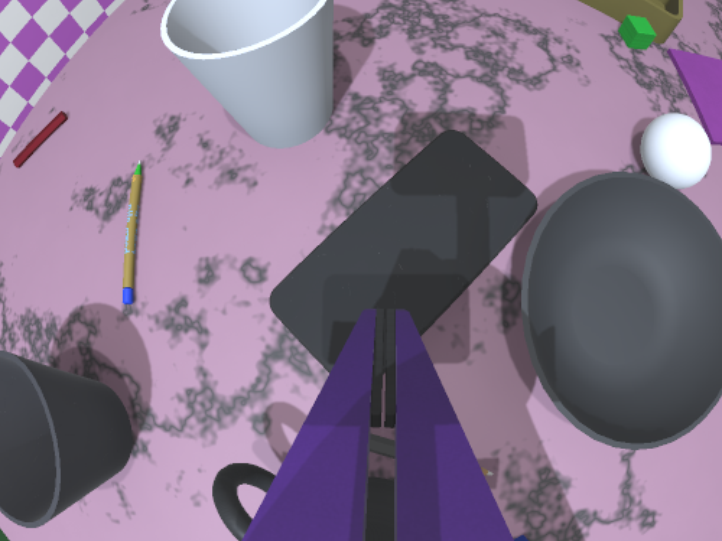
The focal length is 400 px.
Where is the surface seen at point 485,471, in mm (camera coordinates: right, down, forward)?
(61, 101, 177)

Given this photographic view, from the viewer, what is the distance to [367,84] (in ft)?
0.78

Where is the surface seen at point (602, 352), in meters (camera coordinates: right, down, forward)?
(0.129, 0.045, 0.186)

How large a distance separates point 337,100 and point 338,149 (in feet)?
0.12

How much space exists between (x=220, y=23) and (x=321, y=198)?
117mm

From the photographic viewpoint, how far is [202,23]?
0.17m

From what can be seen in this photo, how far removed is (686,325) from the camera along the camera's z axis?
0.18 metres

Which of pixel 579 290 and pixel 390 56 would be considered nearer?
pixel 579 290

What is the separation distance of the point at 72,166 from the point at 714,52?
1.857 feet

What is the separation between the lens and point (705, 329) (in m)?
0.17

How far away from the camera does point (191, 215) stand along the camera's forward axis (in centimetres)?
22.8

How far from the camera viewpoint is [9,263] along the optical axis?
23.6 centimetres

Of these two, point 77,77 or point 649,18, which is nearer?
point 649,18

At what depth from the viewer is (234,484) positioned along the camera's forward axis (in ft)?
0.45

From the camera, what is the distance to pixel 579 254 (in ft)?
0.65

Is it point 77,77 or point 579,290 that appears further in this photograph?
point 77,77

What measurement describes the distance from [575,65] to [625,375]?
0.699 feet
